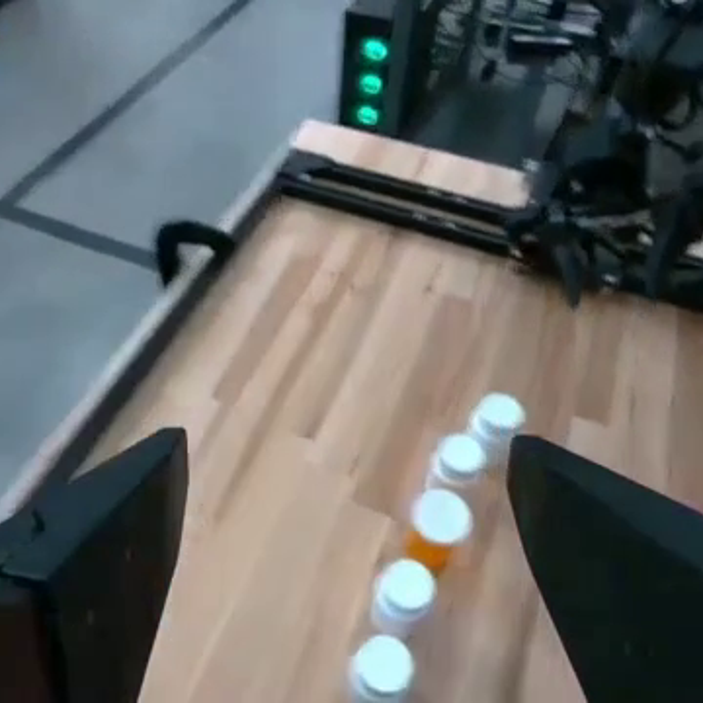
For the white bottle located at column 403, row 602, what's the left/right correction for the gripper?
A) 0.06 metres to the right
B) 0.06 metres to the left
Answer:
A)
What advance is still needed to bring the fingertips level with the white bottle located at column 403, row 602?
A) 0.26 metres
B) 0.16 metres
C) 0.40 metres
D) 0.11 metres
Answer:
A)
